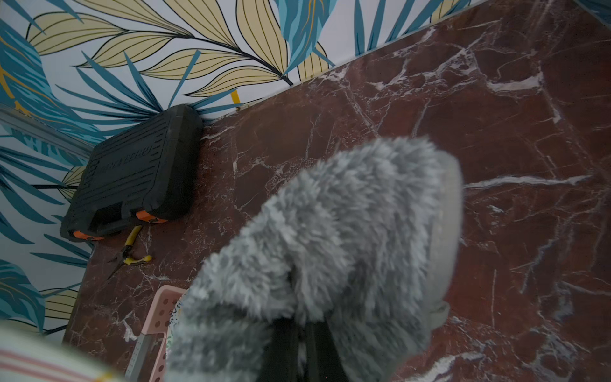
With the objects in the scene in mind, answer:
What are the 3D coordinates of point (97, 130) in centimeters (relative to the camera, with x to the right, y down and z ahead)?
(-59.4, -15.6, 62.7)

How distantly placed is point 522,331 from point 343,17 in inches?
21.07

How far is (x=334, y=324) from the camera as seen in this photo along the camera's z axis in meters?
0.095

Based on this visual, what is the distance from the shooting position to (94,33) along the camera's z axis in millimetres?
425

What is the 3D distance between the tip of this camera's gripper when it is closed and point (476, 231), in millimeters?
292

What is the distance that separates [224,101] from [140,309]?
1.601 feet

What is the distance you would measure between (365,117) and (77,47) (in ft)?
1.981

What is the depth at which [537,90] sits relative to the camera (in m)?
0.312

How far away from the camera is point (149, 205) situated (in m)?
0.438

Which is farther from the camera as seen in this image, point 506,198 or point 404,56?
point 404,56

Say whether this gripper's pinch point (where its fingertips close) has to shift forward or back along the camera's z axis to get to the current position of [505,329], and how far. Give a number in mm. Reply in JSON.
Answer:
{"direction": "forward", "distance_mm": 140}

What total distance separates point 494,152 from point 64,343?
3.025ft

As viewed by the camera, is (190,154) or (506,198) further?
(190,154)

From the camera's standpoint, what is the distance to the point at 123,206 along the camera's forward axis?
467mm

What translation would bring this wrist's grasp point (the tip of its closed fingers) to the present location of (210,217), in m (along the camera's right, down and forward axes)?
(-0.194, 0.009, 0.369)

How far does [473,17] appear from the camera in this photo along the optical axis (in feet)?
1.313

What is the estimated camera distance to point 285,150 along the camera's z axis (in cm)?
45.1

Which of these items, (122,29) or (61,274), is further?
(61,274)

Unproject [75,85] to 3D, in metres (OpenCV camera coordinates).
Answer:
(-0.534, -0.226, 0.509)

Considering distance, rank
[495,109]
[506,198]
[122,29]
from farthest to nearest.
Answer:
[122,29] > [495,109] > [506,198]

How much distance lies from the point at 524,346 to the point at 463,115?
288 mm

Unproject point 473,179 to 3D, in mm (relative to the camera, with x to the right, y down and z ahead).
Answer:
(243, -11, 301)

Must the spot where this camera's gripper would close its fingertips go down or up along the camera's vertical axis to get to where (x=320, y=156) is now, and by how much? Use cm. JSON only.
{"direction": "up", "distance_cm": 10.7}

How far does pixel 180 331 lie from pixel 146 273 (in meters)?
0.499

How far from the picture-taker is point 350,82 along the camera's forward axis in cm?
45.4

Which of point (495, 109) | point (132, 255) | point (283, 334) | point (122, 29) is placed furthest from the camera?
point (132, 255)

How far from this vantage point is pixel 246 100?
58.0 cm
